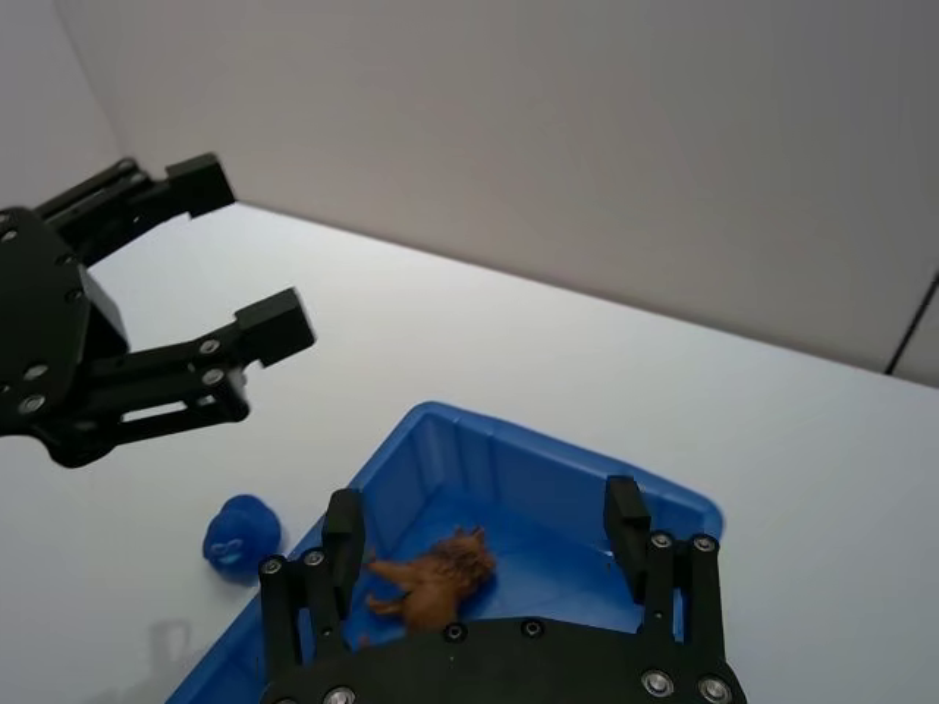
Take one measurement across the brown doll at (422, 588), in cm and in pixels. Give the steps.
Real size ~ 7.3 cm
Endpoints: (370, 608), (494, 562)
Apparent size = sqrt((494 - 370)**2 + (608 - 562)**2) = 132 px
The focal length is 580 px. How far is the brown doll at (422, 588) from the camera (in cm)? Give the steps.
Distance = focal length * real size / apparent size = 580 * 7.3 / 132 = 32.1 cm
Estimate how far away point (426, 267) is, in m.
0.59
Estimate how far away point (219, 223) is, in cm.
69.5
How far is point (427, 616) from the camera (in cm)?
29.5
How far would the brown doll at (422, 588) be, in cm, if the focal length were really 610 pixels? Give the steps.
Distance = focal length * real size / apparent size = 610 * 7.3 / 132 = 33.7 cm
